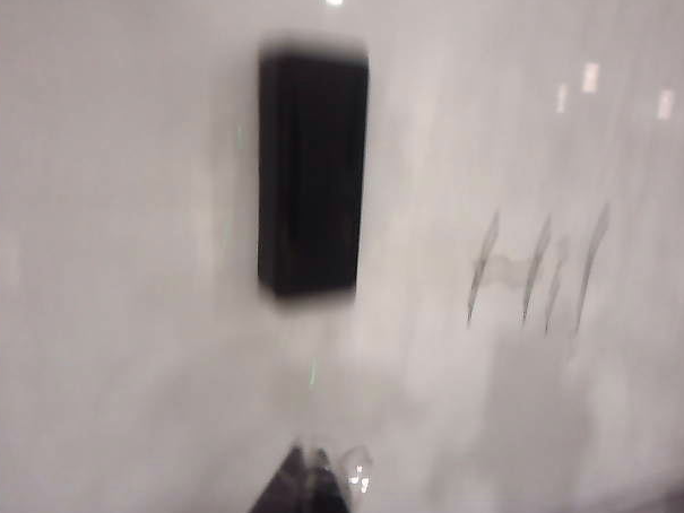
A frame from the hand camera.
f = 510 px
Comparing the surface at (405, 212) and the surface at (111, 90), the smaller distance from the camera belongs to the surface at (111, 90).
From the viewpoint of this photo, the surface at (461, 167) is 322mm away.
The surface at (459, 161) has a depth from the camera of 320mm.
